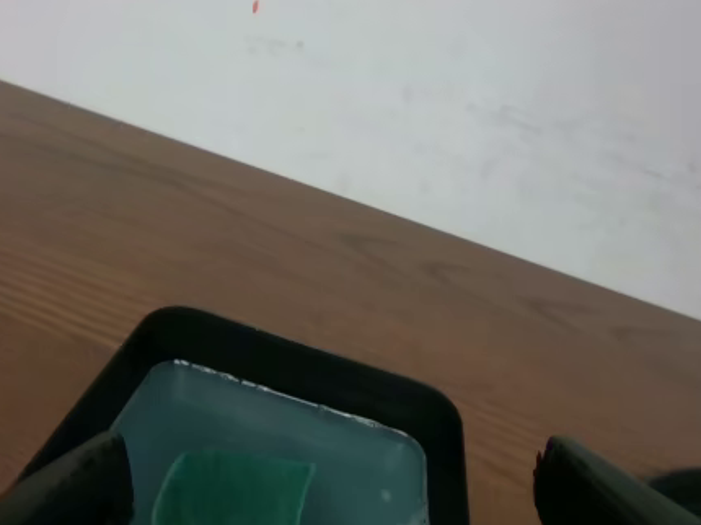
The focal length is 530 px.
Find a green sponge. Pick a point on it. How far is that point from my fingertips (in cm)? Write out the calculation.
Where the fingertips would meet: at (329, 462), depth ≈ 9.5 cm
Green sponge: at (227, 509), depth ≈ 22.8 cm
Ahead = object depth - fingertip depth = 22.8 - 9.5 = 13.3 cm
Right of the fingertips ≈ -4.5 cm
Down from the fingertips ≈ 6.8 cm
Total distance = √(ahead² + right² + down²) = √(13.3² + (-4.5)² + 6.8²) = 15.6 cm
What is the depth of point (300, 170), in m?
0.614
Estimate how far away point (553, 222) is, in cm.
59.2
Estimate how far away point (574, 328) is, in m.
0.516
